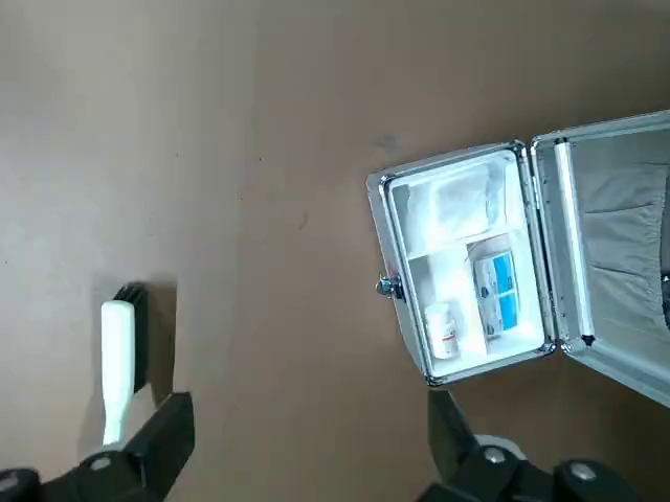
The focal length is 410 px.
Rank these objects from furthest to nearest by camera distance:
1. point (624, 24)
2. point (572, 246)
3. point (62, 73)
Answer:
point (624, 24)
point (62, 73)
point (572, 246)

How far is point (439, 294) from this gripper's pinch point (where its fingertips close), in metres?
0.348

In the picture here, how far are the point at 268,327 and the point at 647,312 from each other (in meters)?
0.429

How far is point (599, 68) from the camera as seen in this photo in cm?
52.9

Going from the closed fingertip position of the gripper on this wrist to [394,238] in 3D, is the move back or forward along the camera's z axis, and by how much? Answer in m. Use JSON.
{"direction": "forward", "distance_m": 0.278}

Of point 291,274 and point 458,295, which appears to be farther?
point 291,274

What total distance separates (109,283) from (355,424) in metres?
0.398

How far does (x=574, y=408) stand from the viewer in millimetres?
624

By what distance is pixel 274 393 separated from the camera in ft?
1.908

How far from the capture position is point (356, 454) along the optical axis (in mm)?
610

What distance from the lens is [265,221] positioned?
0.534m

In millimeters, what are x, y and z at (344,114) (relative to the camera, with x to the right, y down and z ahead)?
(11, -177, 516)

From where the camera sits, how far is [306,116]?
51.3cm

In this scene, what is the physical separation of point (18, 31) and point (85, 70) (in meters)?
0.079

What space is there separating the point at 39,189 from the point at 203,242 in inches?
8.32

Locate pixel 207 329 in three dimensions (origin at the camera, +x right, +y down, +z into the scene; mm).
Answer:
(-177, 106, 556)

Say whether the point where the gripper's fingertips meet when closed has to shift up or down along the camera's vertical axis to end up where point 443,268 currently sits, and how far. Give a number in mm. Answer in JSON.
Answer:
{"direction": "up", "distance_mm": 37}

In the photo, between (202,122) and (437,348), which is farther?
(202,122)

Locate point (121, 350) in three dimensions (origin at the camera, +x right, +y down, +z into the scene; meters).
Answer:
(-0.266, 0.122, 0.500)

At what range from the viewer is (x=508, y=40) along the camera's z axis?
51.4cm

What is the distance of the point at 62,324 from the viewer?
54.0 centimetres

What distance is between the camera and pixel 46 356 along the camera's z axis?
54.6 centimetres

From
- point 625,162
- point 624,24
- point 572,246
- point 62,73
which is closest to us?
point 625,162

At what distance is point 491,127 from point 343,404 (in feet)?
1.438

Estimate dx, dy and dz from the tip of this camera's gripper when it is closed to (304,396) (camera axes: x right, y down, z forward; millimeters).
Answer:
(-38, 154, 430)

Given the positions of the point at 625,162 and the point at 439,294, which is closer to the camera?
the point at 625,162

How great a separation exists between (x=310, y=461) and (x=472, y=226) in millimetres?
423
